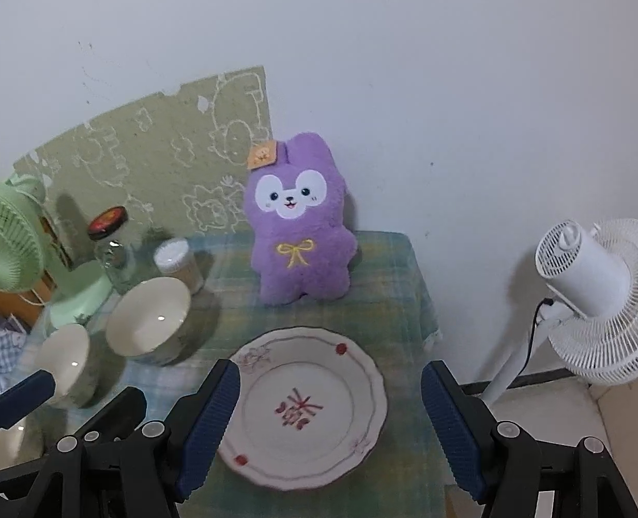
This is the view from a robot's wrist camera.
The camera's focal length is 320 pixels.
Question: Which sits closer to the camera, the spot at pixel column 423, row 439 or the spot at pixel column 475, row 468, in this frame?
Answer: That's the spot at pixel column 475, row 468.

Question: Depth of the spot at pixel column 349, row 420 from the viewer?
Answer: That's 0.282 m.

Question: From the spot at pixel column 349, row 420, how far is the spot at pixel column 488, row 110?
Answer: Best guess: 0.442 m.

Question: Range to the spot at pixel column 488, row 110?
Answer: The depth is 0.378 m.

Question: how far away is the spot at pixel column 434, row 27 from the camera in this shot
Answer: 0.313 m or so.

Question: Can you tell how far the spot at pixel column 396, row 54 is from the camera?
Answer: It's 0.344 m away.

